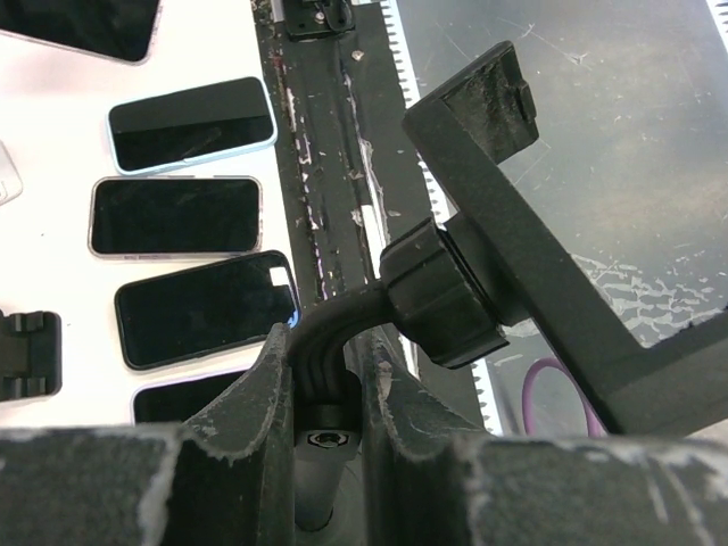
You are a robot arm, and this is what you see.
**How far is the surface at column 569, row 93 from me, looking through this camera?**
About 0.501m.

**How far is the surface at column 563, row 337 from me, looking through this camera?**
About 0.069m.

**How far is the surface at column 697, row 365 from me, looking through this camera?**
About 0.064m.

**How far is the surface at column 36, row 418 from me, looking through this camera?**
About 0.383m.

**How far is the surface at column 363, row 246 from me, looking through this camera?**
About 0.447m.

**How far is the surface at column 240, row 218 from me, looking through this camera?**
About 0.431m.

